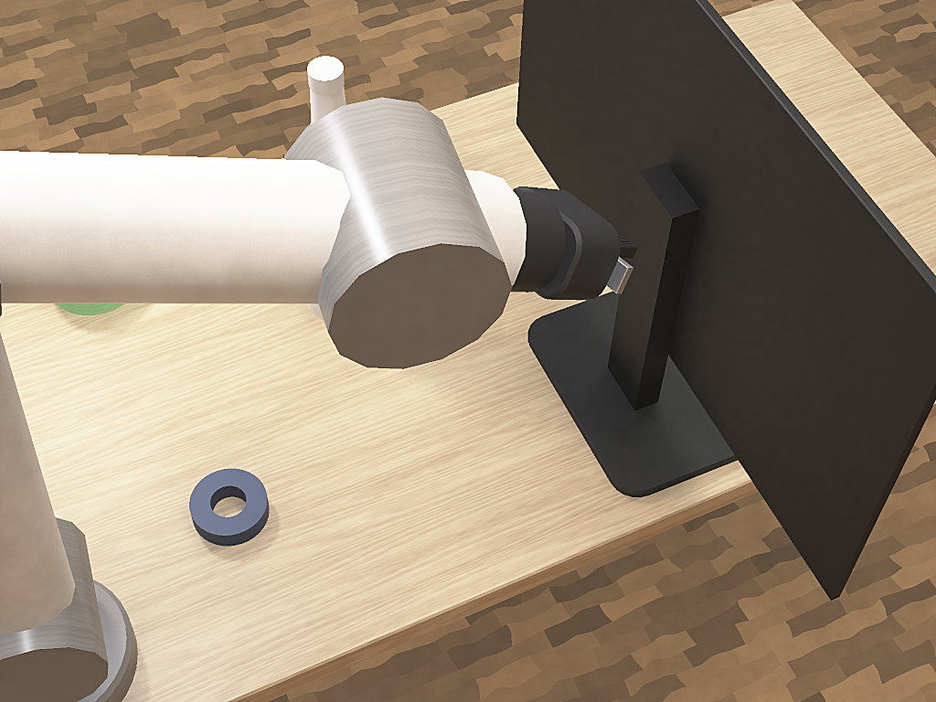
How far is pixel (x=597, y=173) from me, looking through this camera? I'd say 1.31 metres.
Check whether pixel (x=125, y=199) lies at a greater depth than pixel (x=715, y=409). nope
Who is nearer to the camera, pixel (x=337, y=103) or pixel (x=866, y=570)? I'd say pixel (x=337, y=103).
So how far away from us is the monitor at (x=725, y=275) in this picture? 1.14 metres or so.
